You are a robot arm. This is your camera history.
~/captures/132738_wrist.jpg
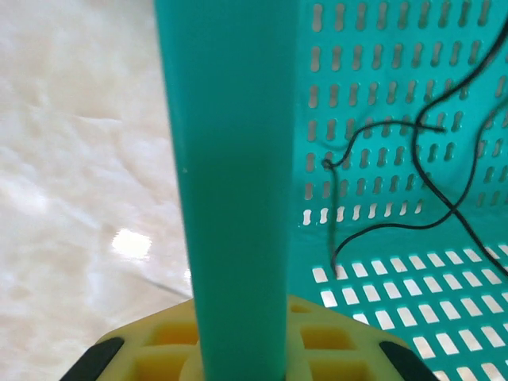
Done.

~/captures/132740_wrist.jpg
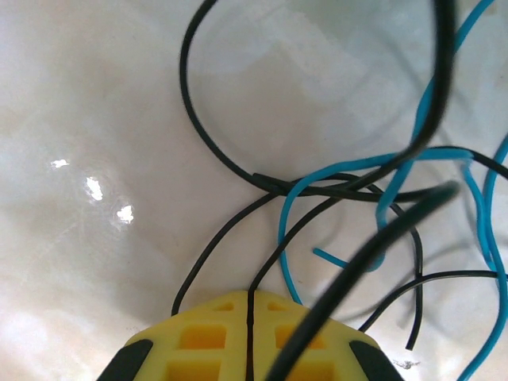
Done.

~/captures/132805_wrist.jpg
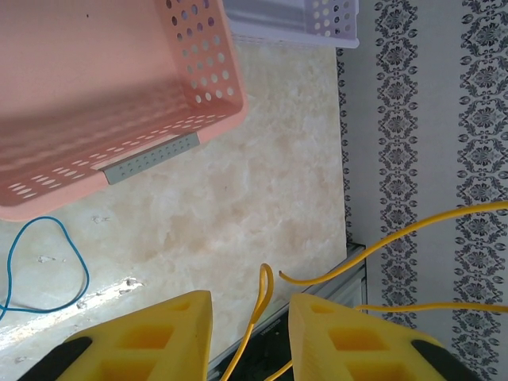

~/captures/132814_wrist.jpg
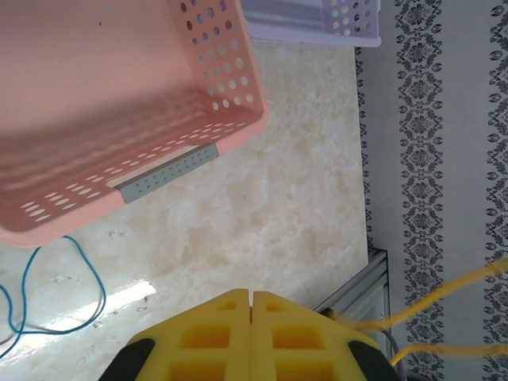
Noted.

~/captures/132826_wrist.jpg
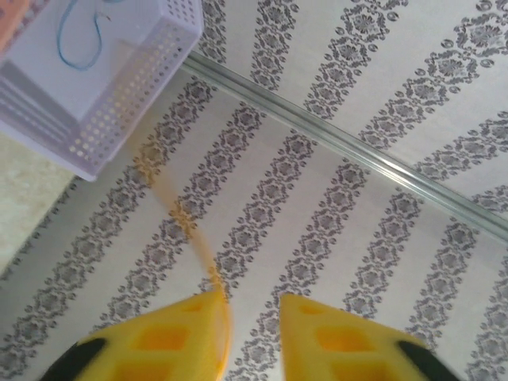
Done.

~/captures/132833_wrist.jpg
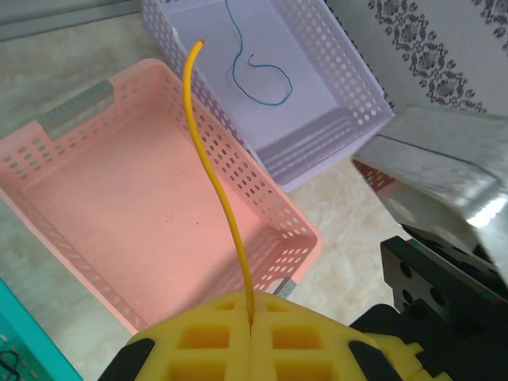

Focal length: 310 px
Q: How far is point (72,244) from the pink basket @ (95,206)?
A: approximately 4.8 centimeters
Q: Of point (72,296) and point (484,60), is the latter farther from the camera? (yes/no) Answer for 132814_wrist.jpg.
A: yes
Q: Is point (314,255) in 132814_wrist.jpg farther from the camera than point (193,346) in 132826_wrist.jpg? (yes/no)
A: yes
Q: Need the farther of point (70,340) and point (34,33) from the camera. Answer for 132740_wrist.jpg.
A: point (70,340)
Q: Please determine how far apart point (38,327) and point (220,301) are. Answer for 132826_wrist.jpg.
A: approximately 67.9 centimeters
